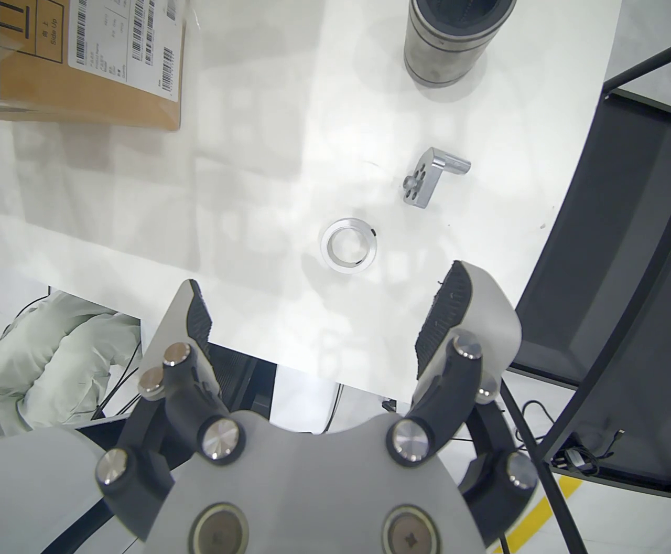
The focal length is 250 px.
the surface at <522, 282>/the surface at <534, 102> closer to camera: The surface at <534, 102>.
the surface at <232, 78> → the surface at <384, 271> length: 0.22 metres.
the surface at <497, 275> depth estimate: 0.21 metres.
measured depth of the surface at <232, 78>: 0.21 metres.
